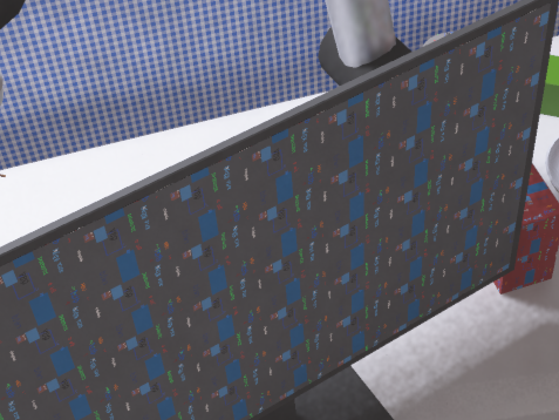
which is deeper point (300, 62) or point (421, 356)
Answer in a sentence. That's point (300, 62).
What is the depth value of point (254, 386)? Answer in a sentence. Its depth is about 97.9 centimeters.
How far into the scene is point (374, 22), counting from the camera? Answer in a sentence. The camera is 110.9 centimeters from point (374, 22).
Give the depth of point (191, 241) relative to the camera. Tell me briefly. Roughly 79.4 centimeters.
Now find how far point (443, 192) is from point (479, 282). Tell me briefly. Somewhere around 18.4 centimeters.
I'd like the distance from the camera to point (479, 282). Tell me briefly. 109.2 centimeters or so.
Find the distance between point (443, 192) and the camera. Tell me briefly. Depth: 94.3 centimeters.
